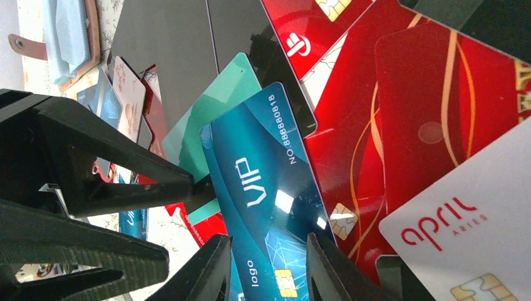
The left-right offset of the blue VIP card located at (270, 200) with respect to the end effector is 1 millimetre left.
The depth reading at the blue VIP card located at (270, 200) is 109 millimetres.
